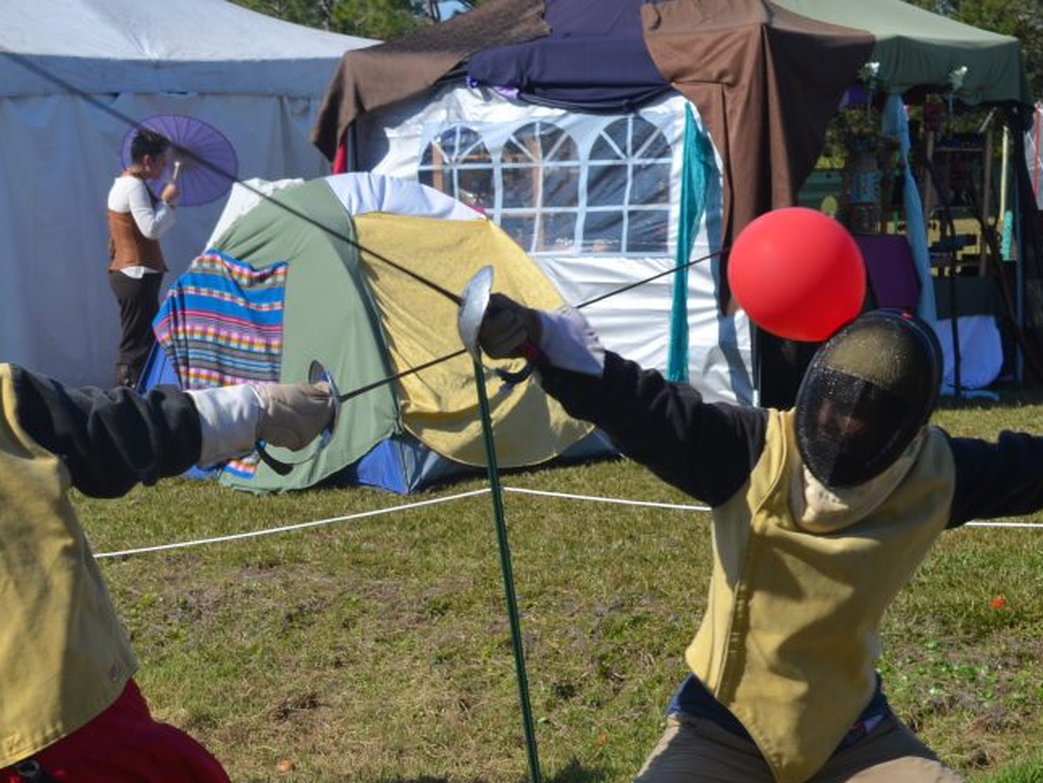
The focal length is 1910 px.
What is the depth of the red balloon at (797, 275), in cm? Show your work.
Opposite edges: (727, 274), (867, 275)
Physical size ≈ 28.5 cm
Size in pixels = √((867 − 727)² + (275 − 274)²) = 140 px
Distance from the camera = focal length × physical size / size in pixels = 1910 × 28.5 / 140 = 388.8 cm
